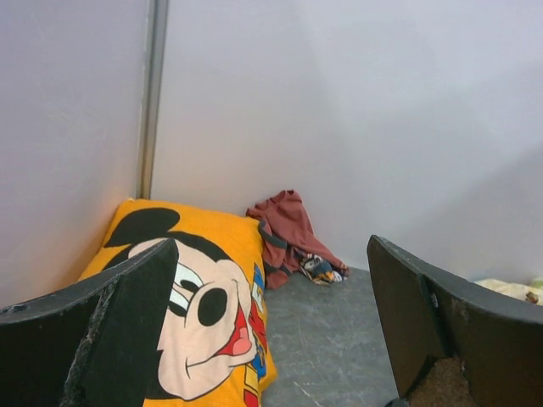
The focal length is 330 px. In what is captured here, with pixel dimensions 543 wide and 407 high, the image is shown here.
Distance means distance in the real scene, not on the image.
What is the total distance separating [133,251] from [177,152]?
1.116ft

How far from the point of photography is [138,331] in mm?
106

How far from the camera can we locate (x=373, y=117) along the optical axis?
0.748m

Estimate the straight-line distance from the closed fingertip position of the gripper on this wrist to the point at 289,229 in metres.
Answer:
0.657

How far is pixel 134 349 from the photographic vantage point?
0.104 metres

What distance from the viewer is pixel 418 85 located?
71.3cm

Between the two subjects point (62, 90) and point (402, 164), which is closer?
point (62, 90)

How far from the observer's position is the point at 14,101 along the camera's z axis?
1.190ft

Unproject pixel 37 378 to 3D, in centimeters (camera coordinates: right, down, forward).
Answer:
(-4.6, 3.4, 6.3)

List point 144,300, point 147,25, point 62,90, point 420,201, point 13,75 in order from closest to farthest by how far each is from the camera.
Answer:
point 144,300, point 13,75, point 62,90, point 147,25, point 420,201

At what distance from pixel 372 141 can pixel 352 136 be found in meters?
0.048

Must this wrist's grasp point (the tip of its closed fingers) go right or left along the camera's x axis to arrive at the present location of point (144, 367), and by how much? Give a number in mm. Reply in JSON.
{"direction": "left", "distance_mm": 43}

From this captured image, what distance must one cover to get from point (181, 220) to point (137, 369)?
543 mm

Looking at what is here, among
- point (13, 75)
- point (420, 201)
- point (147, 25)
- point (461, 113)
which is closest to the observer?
point (13, 75)

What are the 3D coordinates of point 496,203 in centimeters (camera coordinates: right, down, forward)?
(56.2, -0.4, 83.9)

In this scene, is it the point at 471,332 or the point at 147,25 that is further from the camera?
the point at 147,25

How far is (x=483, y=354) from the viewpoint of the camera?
0.067 m

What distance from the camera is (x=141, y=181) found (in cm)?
81.8

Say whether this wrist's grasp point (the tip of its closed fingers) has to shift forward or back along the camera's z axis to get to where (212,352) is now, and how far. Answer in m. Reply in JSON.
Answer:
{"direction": "forward", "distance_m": 0.265}

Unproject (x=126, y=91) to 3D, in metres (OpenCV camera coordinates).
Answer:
(-0.288, -0.219, 0.637)

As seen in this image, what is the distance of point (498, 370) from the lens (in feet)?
0.207

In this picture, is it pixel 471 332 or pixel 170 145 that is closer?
pixel 471 332

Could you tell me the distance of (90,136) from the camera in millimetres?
540

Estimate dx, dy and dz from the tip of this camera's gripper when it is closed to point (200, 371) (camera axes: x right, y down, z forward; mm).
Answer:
(-88, 180, 244)

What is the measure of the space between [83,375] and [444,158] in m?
0.851

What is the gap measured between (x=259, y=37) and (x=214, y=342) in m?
0.580

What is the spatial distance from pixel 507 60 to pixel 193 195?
76.6cm
